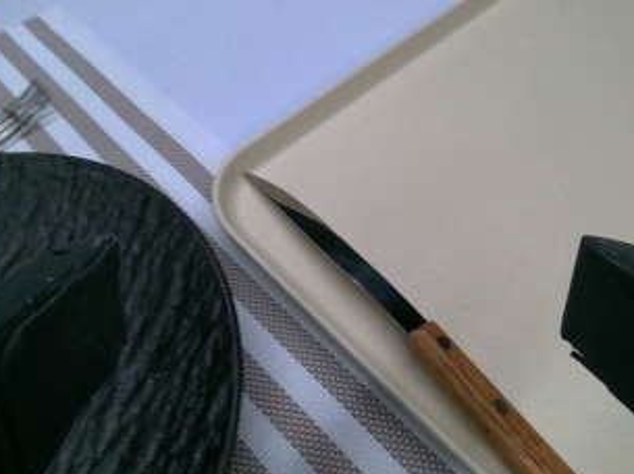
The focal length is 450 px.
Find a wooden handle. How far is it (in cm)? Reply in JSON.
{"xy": [543, 470], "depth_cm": 14.1}
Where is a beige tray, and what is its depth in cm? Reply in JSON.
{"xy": [545, 125], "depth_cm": 23.4}
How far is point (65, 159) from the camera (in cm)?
19.8
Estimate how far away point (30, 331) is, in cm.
6.3
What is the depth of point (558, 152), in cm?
22.4
